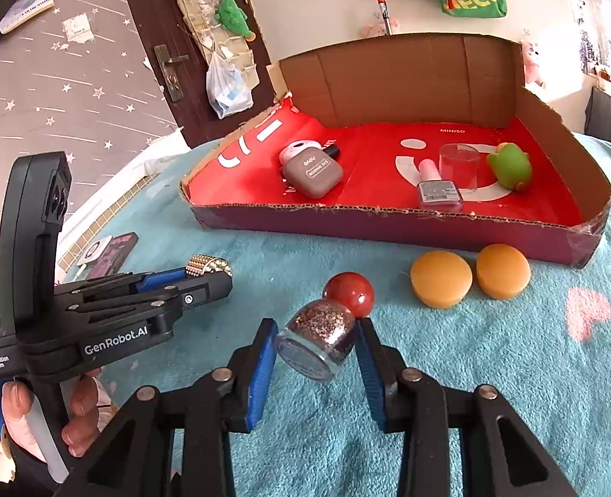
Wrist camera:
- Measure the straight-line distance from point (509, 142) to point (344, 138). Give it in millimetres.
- ~233 mm.
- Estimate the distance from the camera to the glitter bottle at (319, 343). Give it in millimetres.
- ~97 mm.
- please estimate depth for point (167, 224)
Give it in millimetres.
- ~334 mm.
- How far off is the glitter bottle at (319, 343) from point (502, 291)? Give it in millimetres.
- ~111 mm.
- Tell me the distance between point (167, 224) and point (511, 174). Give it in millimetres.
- ~412 mm.
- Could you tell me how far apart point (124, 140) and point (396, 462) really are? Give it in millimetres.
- ~909 mm.
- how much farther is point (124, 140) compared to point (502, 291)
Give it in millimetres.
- ~495 mm.
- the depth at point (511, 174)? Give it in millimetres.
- ~175 mm.
